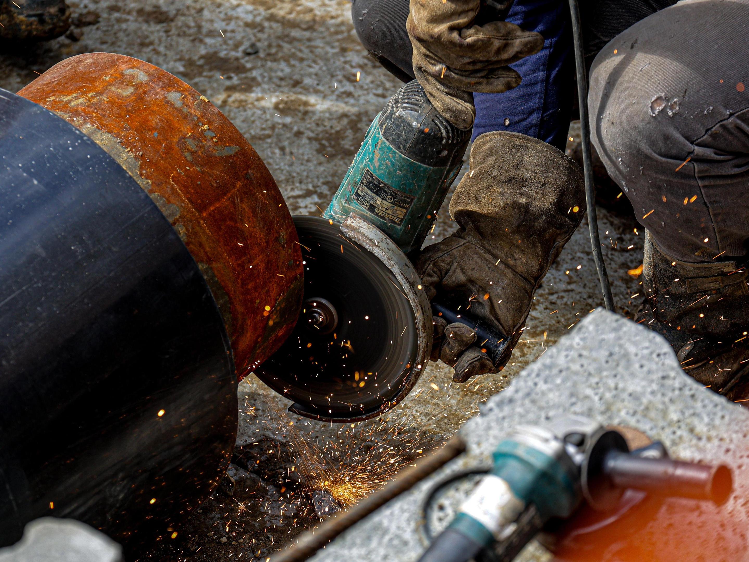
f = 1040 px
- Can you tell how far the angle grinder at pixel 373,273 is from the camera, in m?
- 1.13 m.
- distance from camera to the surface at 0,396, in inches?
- 34 in.
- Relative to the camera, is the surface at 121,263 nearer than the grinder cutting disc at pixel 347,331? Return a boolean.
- True
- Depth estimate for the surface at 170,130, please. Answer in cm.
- 100 cm.
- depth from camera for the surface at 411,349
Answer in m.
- 1.12 m.
